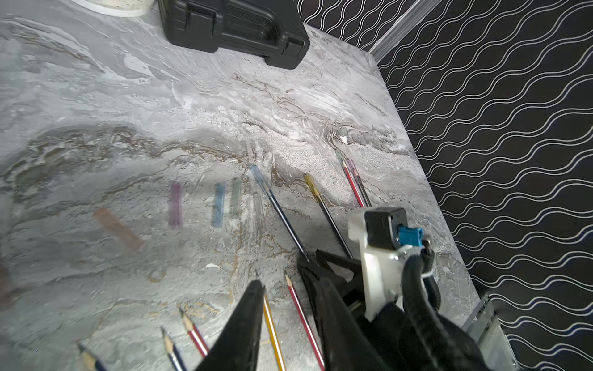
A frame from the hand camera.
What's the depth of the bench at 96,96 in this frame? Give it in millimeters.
219 millimeters
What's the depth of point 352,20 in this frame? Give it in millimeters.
598 millimeters
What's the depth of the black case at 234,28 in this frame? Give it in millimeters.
307 millimeters
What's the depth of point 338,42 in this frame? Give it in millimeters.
586 millimeters
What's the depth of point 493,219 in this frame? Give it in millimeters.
494 millimeters
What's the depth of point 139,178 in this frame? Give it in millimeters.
214 millimeters
